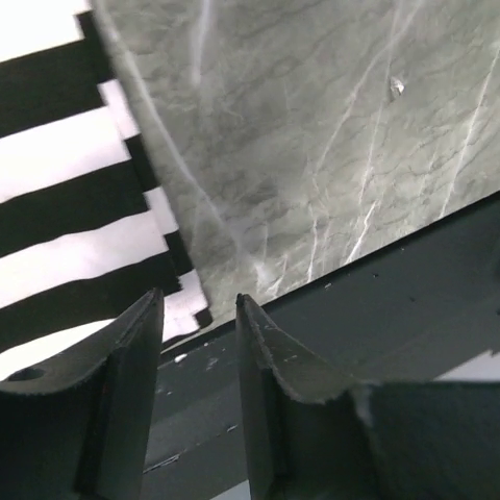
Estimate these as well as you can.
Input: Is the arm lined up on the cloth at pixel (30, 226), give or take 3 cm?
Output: no
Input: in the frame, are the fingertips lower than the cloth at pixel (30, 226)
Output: yes
